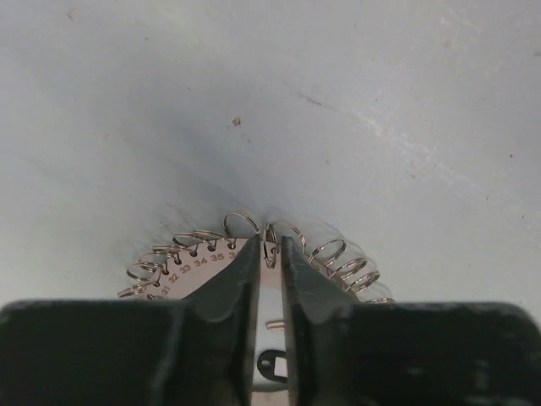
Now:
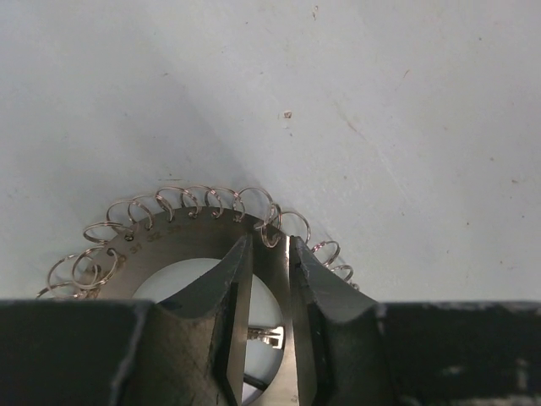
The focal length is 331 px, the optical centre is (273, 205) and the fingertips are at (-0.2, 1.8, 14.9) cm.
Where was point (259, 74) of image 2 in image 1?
[187, 91]
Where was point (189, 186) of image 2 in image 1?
[184, 227]
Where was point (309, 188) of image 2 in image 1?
[293, 190]
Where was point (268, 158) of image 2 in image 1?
[239, 175]
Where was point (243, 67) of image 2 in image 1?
[168, 91]
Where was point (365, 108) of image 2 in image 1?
[322, 71]
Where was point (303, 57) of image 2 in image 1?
[223, 44]
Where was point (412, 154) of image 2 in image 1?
[405, 100]
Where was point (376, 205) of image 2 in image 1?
[376, 179]
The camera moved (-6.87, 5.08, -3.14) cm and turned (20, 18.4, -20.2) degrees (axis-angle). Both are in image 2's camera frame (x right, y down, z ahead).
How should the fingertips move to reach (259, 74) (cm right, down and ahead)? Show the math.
Same point in image 1: (187, 91)
Lens distortion: small
With the camera's turn undone = (187, 91) rotated by (-20, -18.4, 20.2) degrees = (101, 160)
Parallax in x = 101 - 259 = -158 px
Pixels from centre = 101 - 273 = -172 px
Depth = (focal length * move right - pixels from centre * move ahead) / parallax = (331 * (-6.87) - (-172) * (-3.14)) / (-158) = (-2273.97 - 540.08) / (-158) = -2814.05 / (-158) = 17.8 cm
Right of the camera = (x - centre x) * depth / focal length = (259 - 273) * 17.8 / 331 = -0.8 cm
Down from the camera = (y - centre y) * depth / focal length = (74 - 205) * 17.8 / 331 = -7.0 cm
Offset = (right, down, depth) - fingertips = (-0.8, -7.0, 17.8) - (-0.2, 1.8, 14.9) = (-0.6, -8.8, 2.9) cm
If I closed now, would that point be between the fingertips? no
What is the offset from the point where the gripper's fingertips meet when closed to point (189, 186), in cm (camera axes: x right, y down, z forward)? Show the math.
Same point in image 1: (184, 227)
Lens distortion: small
With the camera's turn undone = (184, 227) rotated by (-20, -18.4, 20.2) degrees = (16, 300)
Parallax in x = 16 - 189 = -173 px
Pixels from centre = 16 - 273 = -257 px
Depth = (focal length * move right - pixels from centre * move ahead) / parallax = (331 * (-6.87) - (-257) * (-3.14)) / (-173) = (-2273.97 - 806.98) / (-173) = -3080.95 / (-173) = 17.8 cm
Right of the camera = (x - centre x) * depth / focal length = (189 - 273) * 17.8 / 331 = -4.5 cm
Down from the camera = (y - centre y) * depth / focal length = (186 - 205) * 17.8 / 331 = -1.0 cm
Offset = (right, down, depth) - fingertips = (-4.5, -1.0, 17.8) - (-0.2, 1.8, 14.9) = (-4.3, -2.8, 2.9) cm
If I closed now, would that point be between the fingertips? no
